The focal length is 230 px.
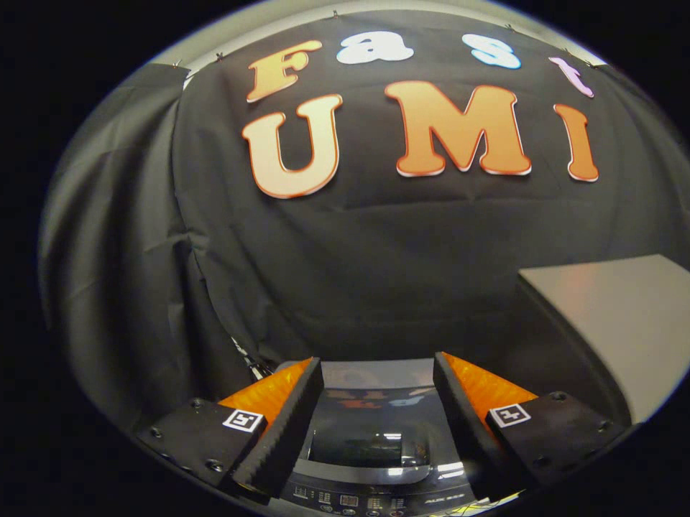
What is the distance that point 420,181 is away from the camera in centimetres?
54.3

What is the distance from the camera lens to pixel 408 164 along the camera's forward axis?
53.4cm

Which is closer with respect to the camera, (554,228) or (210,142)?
(554,228)

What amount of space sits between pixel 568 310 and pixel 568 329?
0.089 feet

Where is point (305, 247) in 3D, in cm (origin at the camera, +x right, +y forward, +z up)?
(-11.9, 69.4, 3.9)

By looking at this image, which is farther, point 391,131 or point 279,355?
point 279,355

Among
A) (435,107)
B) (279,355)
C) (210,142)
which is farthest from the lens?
(279,355)

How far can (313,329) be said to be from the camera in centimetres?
80.8

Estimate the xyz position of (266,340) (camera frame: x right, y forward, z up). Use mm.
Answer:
(-335, 860, -381)

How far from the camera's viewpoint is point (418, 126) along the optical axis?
1.598 ft

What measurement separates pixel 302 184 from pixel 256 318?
1.925 ft

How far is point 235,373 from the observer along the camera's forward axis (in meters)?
0.761

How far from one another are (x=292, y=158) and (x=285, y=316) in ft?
2.046

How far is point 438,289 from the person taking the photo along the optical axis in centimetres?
63.4

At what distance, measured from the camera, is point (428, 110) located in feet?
1.518

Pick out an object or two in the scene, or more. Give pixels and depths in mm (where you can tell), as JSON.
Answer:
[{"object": "washing machine", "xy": [375, 459]}, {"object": "cloth wall", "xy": [379, 273], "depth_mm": 664}, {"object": "pale worktop", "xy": [623, 323]}]

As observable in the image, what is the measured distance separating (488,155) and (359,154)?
347 mm

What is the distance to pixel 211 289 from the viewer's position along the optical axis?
0.703 metres
